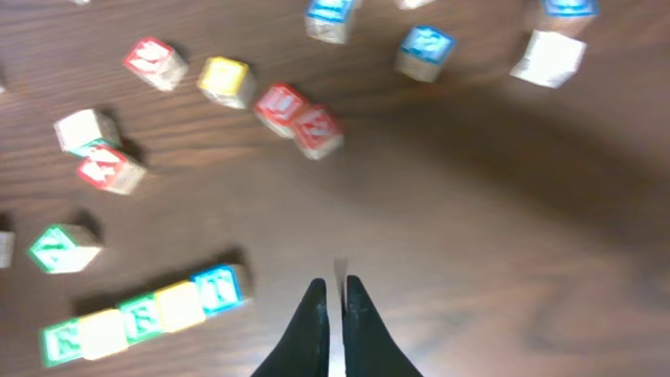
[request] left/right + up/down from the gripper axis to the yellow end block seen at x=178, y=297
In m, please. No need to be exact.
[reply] left 0.12 metres, down 0.11 metres
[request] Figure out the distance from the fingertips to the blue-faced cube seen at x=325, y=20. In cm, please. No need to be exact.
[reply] approx. 27 centimetres
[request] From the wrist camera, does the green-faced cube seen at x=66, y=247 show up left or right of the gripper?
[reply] left
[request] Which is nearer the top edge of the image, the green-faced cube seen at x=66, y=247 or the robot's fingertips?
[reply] the green-faced cube seen at x=66, y=247
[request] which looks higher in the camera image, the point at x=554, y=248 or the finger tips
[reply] the point at x=554, y=248
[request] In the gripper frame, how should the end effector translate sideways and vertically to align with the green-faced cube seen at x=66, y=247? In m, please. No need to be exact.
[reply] left 0.21 metres, down 0.08 metres
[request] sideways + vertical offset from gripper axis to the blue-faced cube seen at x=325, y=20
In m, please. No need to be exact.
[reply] left 0.01 metres, up 0.08 metres
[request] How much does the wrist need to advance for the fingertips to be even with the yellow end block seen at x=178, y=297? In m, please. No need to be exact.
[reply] approx. 0.12 metres
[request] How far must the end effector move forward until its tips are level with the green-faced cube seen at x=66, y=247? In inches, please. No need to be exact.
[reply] approx. 6 inches
